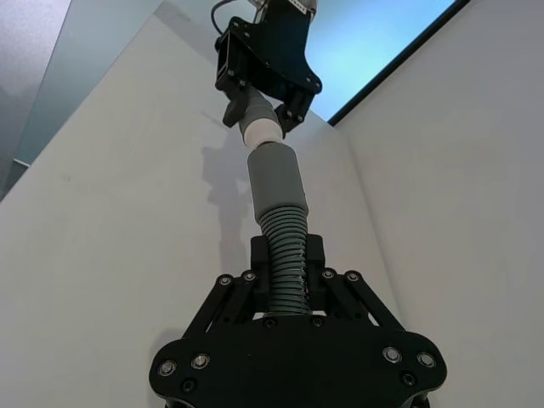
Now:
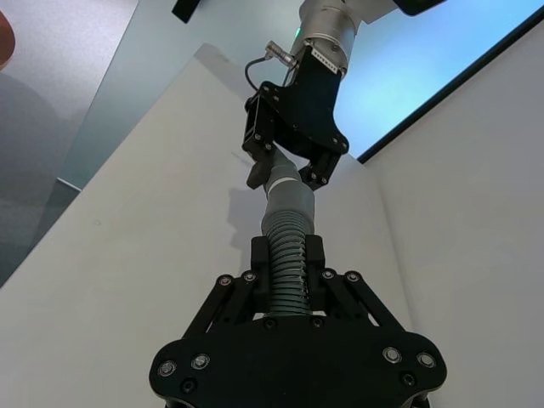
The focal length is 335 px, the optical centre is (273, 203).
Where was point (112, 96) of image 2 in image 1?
[67, 67]
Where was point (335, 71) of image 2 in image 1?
[304, 12]
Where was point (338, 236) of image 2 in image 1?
[314, 194]
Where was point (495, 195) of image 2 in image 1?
[461, 147]
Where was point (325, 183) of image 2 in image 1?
[301, 120]
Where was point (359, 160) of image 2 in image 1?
[329, 122]
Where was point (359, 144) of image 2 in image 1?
[329, 109]
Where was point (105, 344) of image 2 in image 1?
[86, 298]
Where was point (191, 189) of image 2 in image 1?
[162, 147]
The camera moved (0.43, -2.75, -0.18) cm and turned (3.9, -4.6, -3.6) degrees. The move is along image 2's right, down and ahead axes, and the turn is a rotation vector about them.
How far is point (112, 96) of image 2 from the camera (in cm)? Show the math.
In image 1: (67, 67)
Lens distortion: small
Corrected for the turn = (67, 67) rotated by (-3.9, 4.6, 3.6) degrees = (114, 87)
Parallax in y = 87 − 96 = -9 px, too small to triangulate
Depth ≈ 92.7 cm
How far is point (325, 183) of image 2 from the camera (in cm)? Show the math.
In image 1: (301, 120)
Lens distortion: small
Corrected for the turn = (301, 120) rotated by (-3.9, 4.6, 3.6) degrees = (332, 146)
Parallax in y = 146 − 183 = -37 px
Pixels from centre = 146 − 203 = -57 px
Depth = (focal length × move down − pixels from centre × move ahead) / parallax = (335 × (-2.75) − (-57) × (-0.18)) / (-37) = (-921.25 − 10.26) / (-37) = -931.51 / (-37) = 25.2 cm
